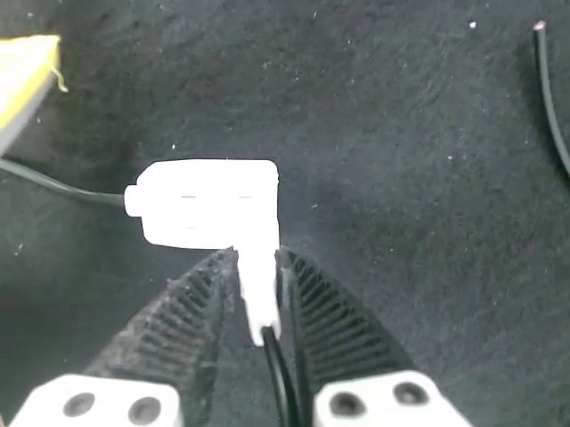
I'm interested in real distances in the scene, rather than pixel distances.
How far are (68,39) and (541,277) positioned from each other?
20.0 centimetres

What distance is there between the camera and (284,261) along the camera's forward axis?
0.407ft

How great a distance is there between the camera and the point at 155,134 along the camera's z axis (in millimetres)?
149

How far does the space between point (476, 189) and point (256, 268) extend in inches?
3.50

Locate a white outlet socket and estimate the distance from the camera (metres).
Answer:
[209,213], 0.138 metres

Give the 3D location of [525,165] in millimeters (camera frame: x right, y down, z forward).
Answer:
(90, -15, 149)

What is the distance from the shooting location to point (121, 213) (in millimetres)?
162

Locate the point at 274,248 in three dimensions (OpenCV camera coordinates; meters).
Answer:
(-0.002, 0.014, 0.134)

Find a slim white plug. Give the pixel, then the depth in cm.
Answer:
[258, 298], 12.6 cm

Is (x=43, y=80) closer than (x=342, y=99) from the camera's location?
Yes

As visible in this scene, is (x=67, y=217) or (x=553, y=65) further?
(x=67, y=217)

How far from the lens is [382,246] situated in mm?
162

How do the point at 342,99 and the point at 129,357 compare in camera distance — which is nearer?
the point at 129,357

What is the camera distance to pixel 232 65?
0.139 m

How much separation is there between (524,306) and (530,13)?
113 mm

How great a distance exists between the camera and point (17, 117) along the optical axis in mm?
92

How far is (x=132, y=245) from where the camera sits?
0.546 feet

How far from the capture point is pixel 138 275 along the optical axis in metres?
0.171

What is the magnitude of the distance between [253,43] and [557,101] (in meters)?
0.107
